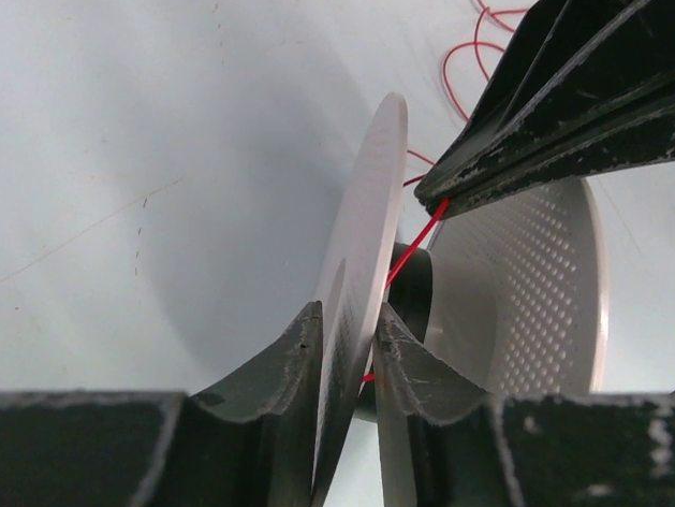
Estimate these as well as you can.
Q: Is the camera more than 20 cm away from the spot at pixel [134, 192]? (Y/N)
A: Y
Q: Find the depth of the spot at pixel [171, 105].
A: about 32.6 cm
Q: So how much further back is the spot at pixel [44, 27] than the spot at pixel [265, 387], then?
A: about 24.6 cm
Q: Say which is more distant from the camera: the spot at pixel [541, 232] or the spot at pixel [288, 376].
A: the spot at pixel [541, 232]
Q: What distance separates the spot at pixel [319, 187] from the camera?
A: about 32.8 cm
Q: Using depth, how far is the spot at pixel [541, 232] from the spot at pixel [171, 105]?
A: about 27.0 cm
